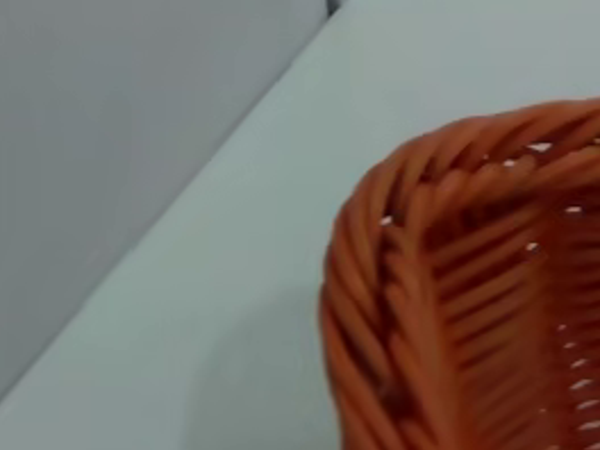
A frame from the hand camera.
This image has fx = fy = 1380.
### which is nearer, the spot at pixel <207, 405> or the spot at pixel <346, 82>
The spot at pixel <207, 405>

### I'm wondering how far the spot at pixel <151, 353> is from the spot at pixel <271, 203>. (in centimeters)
Roughly 6.0 cm

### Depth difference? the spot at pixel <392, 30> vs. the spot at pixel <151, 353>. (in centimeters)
Roughly 7.8 cm

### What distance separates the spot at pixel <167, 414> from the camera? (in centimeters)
Roughly 34.9 cm

